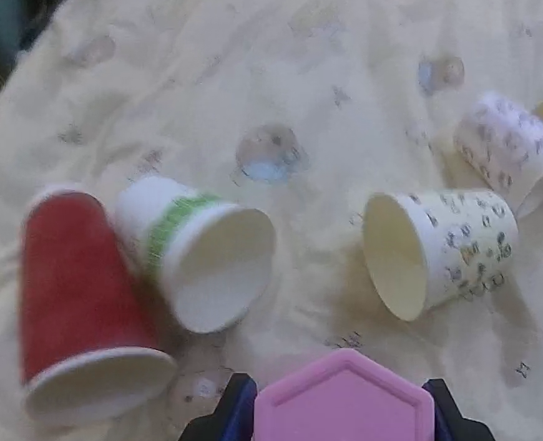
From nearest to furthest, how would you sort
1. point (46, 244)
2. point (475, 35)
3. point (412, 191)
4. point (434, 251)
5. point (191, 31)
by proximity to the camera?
point (434, 251) → point (46, 244) → point (412, 191) → point (475, 35) → point (191, 31)

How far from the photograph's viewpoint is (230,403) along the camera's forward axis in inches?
3.60

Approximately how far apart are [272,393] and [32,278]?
150 millimetres

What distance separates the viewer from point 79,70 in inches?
12.19

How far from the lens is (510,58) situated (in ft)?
0.941

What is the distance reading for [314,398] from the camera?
0.087 m

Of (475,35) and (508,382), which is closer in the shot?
(508,382)

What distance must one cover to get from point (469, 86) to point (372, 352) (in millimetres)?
233

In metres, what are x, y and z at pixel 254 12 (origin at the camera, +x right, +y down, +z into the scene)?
(-0.026, -0.220, 0.364)

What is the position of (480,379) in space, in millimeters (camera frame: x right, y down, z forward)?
(116, 87, 179)

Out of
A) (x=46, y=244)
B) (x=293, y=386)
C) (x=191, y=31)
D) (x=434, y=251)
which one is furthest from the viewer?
(x=191, y=31)

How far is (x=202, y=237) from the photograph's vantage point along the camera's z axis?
0.560ft

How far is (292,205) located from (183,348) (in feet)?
0.365

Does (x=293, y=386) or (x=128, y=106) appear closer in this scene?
(x=293, y=386)

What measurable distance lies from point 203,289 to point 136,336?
0.043 m

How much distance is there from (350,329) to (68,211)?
0.178 meters

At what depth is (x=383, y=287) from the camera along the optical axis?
0.212 meters

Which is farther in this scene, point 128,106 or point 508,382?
point 128,106

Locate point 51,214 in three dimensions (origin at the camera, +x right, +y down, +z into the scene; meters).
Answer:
(-0.129, -0.009, 0.198)

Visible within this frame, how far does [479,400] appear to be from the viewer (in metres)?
0.172

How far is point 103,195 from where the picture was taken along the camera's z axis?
0.277 m

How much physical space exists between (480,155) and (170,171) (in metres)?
0.214

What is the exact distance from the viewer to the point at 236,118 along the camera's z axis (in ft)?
0.957
